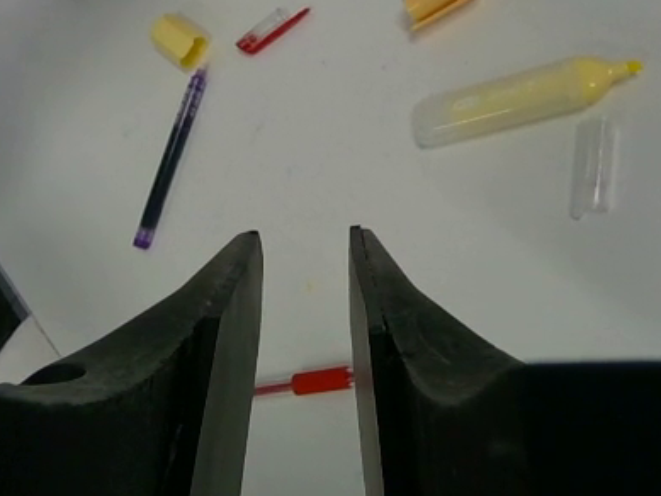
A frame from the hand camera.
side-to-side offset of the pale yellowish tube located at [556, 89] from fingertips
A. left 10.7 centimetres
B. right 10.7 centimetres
B.
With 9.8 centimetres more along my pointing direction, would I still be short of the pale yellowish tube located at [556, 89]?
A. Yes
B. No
A.
